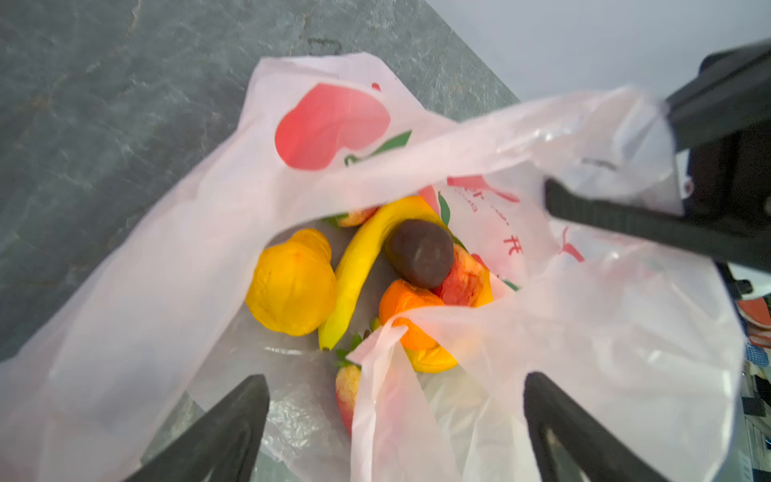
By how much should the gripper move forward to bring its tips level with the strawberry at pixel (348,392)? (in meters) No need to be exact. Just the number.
0.07

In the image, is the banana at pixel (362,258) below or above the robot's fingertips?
above

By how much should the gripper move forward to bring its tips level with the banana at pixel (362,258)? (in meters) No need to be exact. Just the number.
0.13

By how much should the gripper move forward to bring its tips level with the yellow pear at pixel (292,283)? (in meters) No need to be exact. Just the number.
0.07

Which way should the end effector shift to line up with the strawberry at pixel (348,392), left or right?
left

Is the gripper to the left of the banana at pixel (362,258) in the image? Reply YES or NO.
NO

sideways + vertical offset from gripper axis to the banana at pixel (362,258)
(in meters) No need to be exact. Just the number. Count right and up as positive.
-0.02, -0.03

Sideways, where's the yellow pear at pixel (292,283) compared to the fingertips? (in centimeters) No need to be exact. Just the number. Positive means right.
-6

